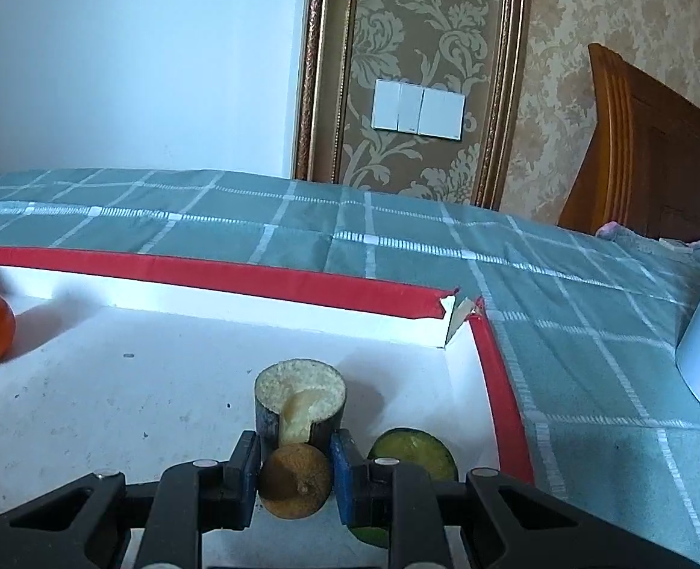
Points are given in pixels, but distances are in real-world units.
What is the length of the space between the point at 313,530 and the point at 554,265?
386mm

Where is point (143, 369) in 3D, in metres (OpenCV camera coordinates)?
(-0.102, 0.041, 0.205)

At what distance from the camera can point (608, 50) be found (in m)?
0.819

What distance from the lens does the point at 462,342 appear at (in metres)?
0.241

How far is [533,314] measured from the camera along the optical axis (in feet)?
1.074

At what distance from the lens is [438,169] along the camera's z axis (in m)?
0.836

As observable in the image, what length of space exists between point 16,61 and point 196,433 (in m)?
0.887

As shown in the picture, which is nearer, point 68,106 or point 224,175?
point 224,175

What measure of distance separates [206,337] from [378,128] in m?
0.632

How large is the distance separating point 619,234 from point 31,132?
1.214 m

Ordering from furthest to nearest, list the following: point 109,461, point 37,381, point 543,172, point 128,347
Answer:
1. point 543,172
2. point 128,347
3. point 37,381
4. point 109,461

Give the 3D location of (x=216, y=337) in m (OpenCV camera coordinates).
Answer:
(-0.072, 0.028, 0.235)

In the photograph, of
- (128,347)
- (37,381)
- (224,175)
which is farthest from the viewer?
(224,175)

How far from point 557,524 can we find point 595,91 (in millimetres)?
1062

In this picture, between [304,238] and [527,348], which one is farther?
[304,238]

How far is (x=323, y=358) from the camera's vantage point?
23.3 cm

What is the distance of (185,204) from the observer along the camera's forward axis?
43.8 centimetres

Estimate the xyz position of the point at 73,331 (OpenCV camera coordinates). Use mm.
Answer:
(-156, 23, 220)

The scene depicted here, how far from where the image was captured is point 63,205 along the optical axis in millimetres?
408

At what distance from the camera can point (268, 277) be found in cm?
24.8

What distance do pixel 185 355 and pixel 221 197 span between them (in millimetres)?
285

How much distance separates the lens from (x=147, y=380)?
0.652 feet

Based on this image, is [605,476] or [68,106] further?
[68,106]
